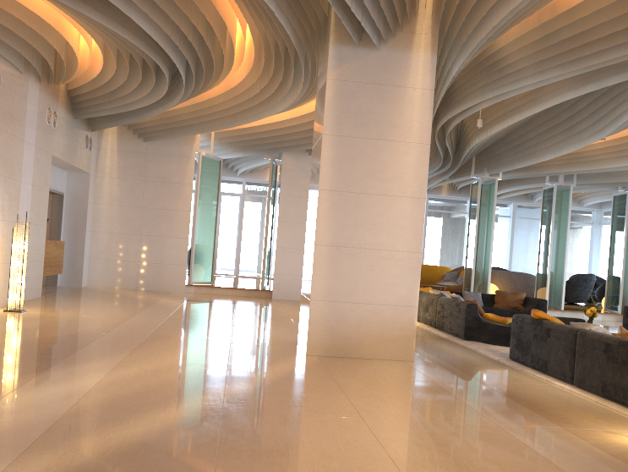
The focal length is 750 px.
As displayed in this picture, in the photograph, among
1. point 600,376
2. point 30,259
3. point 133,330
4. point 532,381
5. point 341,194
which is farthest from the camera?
point 30,259

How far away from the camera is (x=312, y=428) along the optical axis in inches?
192

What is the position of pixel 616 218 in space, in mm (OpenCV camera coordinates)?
(8085, -462, 19833)

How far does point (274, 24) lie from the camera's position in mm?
8770

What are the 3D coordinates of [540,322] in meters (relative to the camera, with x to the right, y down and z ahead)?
(2.57, 0.98, 8.40)

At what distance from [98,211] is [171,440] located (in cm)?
1432

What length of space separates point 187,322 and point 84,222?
7.24 metres

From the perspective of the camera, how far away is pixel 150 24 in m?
8.67

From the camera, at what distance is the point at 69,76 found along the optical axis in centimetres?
1353

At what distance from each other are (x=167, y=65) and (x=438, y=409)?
6.85 meters

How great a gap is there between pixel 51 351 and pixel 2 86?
16.9 ft

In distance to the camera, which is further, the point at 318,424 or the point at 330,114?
the point at 330,114

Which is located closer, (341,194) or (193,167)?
(341,194)

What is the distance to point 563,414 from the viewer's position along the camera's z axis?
5956mm

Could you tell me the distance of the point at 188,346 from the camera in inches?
334

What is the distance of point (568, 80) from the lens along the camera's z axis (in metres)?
9.99

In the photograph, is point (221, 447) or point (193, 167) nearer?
point (221, 447)

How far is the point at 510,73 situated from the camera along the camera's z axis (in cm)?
981

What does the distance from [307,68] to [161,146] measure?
25.0 ft

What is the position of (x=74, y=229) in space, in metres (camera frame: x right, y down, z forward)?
(-5.45, -0.14, 17.27)

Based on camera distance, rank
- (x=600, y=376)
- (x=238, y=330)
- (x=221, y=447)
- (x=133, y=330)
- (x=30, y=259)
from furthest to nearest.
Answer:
1. (x=30, y=259)
2. (x=238, y=330)
3. (x=133, y=330)
4. (x=600, y=376)
5. (x=221, y=447)

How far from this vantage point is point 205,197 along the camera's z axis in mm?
18537

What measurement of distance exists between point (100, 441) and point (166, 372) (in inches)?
95.2
